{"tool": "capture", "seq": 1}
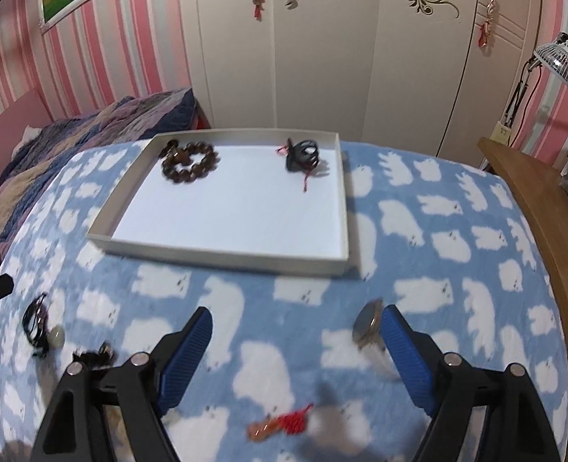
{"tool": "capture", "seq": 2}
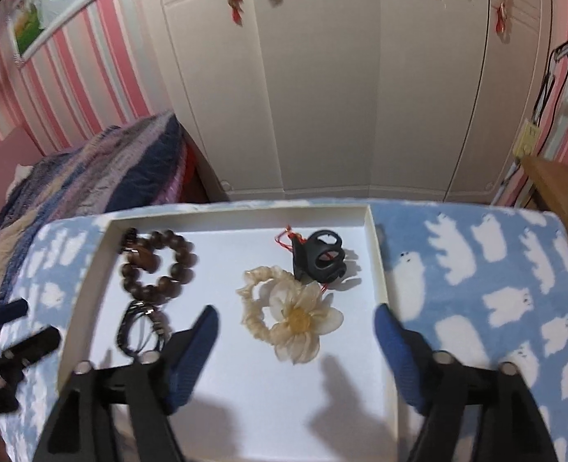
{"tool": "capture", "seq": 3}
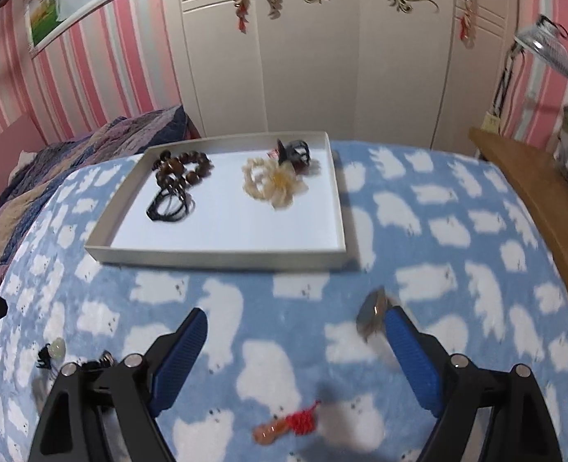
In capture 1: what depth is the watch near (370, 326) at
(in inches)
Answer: 8 inches
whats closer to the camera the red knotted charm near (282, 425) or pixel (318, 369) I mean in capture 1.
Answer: the red knotted charm near (282, 425)
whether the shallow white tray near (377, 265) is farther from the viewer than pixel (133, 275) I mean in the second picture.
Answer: no
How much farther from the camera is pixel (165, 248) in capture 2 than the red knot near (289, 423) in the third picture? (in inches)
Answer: 5 inches
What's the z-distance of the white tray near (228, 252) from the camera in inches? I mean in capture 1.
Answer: 10 inches
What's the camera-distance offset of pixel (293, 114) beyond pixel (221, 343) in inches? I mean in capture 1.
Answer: 33 inches
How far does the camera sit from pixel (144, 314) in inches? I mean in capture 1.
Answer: 9 inches
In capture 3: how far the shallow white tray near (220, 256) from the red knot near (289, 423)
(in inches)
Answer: 7 inches
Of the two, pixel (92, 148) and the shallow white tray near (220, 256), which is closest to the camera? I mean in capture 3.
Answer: the shallow white tray near (220, 256)
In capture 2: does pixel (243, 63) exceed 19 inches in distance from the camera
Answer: yes
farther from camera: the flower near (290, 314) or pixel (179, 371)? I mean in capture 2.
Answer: the flower near (290, 314)
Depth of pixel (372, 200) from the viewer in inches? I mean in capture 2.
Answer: 12 inches
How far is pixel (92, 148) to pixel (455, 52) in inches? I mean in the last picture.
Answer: 74 inches
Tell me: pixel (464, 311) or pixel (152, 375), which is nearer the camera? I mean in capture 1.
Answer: pixel (152, 375)
